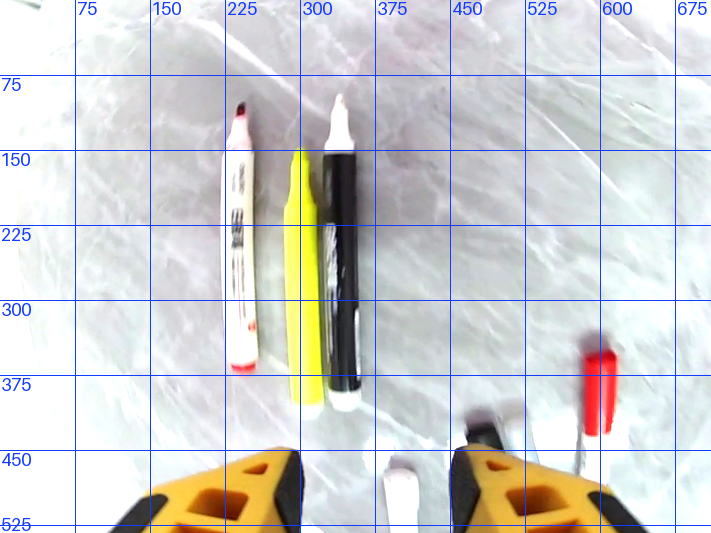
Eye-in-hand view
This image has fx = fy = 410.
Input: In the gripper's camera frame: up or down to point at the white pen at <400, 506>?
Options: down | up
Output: down
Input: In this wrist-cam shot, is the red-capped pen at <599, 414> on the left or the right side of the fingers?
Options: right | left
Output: right
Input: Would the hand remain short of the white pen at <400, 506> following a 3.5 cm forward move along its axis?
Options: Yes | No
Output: Yes
